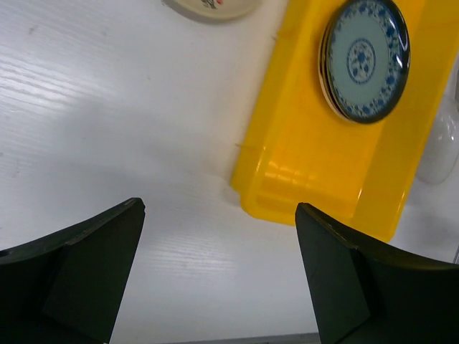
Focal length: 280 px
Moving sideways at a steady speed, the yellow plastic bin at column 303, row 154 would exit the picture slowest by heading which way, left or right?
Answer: left
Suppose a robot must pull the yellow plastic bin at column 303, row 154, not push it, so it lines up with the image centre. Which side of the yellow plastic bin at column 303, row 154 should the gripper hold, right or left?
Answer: left
